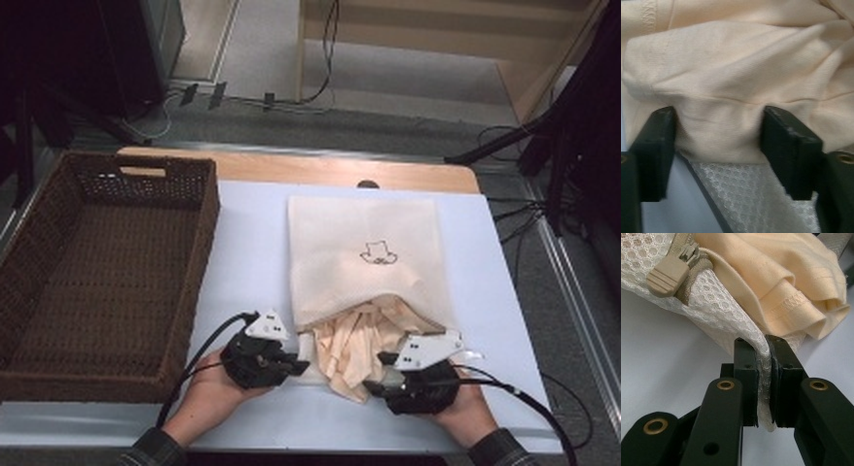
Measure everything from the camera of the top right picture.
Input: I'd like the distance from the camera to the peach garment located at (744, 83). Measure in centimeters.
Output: It's 8.9 cm away.
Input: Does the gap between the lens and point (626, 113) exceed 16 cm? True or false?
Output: false
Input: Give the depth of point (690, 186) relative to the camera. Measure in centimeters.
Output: 9.8 cm.
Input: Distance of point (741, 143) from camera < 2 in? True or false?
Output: false
